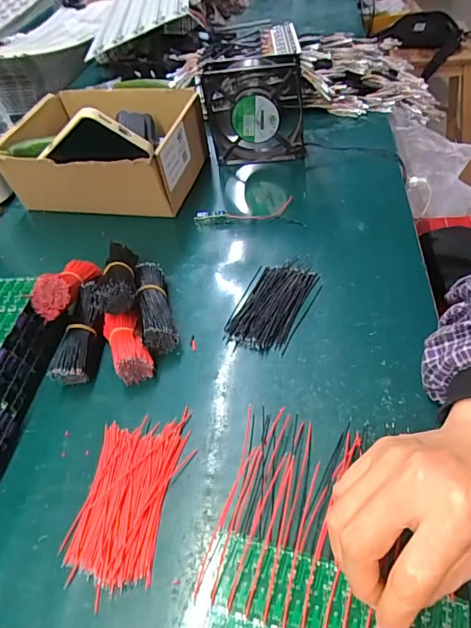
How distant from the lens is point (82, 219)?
594 millimetres

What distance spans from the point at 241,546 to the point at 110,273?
272 millimetres

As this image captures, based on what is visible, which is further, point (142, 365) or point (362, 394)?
point (142, 365)

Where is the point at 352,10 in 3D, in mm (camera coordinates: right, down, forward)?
(279, -719, 1053)

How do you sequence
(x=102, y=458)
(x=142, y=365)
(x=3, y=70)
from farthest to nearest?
(x=3, y=70) > (x=142, y=365) > (x=102, y=458)

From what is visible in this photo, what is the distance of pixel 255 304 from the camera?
42.1 cm

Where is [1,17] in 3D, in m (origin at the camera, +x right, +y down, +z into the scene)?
(-0.645, -0.824, 1.306)

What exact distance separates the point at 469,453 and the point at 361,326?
0.575ft

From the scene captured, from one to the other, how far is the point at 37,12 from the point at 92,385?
1.415 meters

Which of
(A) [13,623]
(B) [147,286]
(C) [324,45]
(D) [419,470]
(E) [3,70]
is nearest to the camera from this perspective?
(D) [419,470]

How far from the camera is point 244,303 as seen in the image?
428 mm

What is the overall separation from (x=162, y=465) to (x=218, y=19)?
0.949m

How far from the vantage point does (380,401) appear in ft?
1.102

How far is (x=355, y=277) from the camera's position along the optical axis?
43.5 centimetres

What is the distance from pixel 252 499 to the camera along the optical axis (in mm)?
294

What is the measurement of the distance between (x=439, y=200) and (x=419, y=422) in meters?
0.744

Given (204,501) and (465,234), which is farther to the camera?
(465,234)

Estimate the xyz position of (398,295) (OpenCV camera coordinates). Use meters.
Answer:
(0.155, -0.017, 0.411)

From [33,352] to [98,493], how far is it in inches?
6.16

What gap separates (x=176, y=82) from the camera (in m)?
0.761

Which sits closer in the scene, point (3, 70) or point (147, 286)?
point (147, 286)

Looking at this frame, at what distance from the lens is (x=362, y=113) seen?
658 millimetres

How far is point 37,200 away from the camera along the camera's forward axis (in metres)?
0.584
